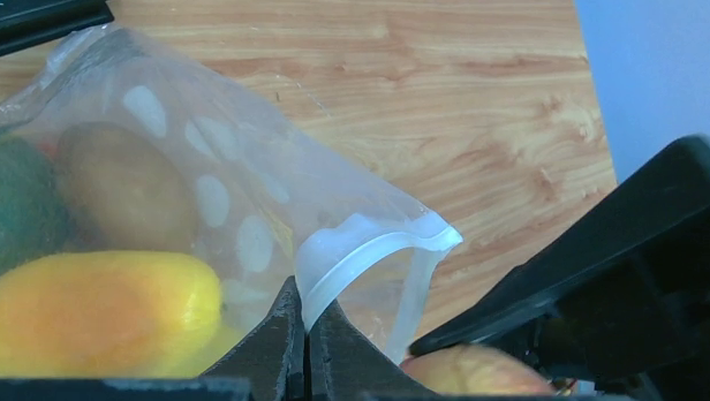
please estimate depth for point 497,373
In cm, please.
17.7
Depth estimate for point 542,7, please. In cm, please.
64.2
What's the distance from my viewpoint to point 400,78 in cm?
48.0
